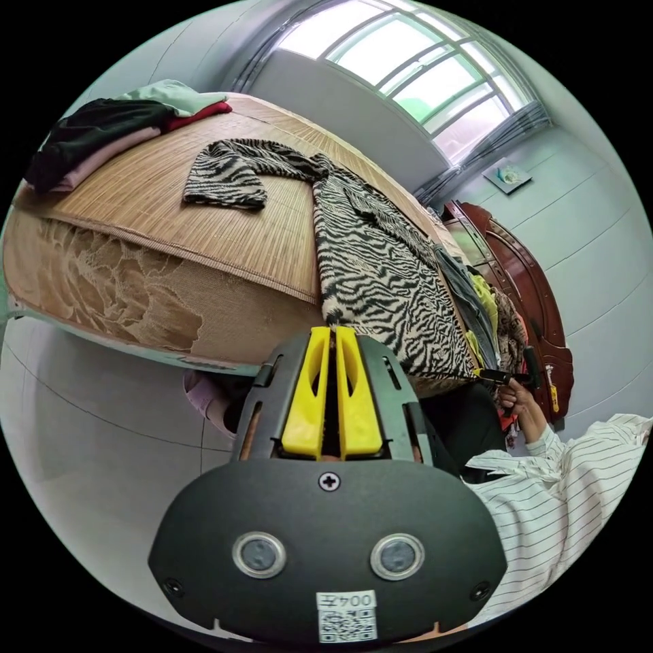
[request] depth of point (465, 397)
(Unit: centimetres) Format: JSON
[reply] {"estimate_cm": 59.8}
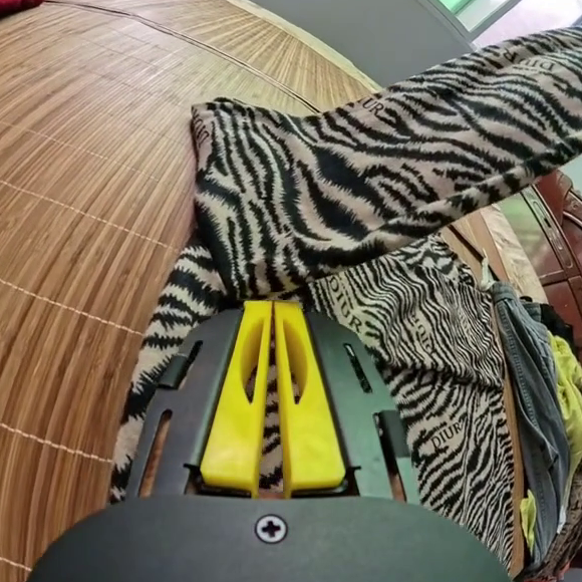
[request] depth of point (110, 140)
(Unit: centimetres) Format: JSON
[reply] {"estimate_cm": 20.5}
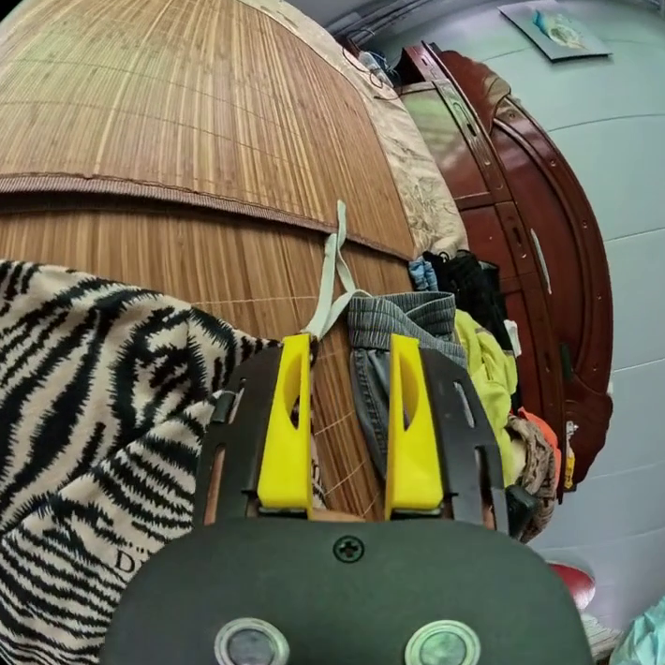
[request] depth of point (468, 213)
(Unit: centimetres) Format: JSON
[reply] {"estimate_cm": 100.3}
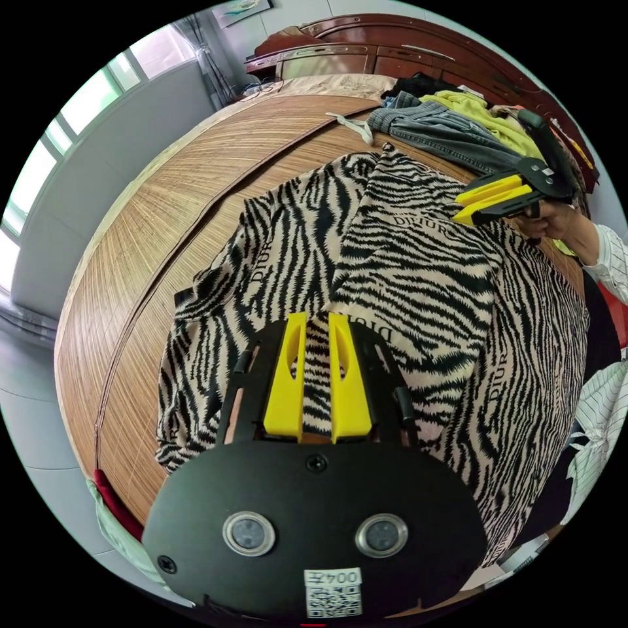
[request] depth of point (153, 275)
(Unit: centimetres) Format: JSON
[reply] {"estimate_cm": 26.8}
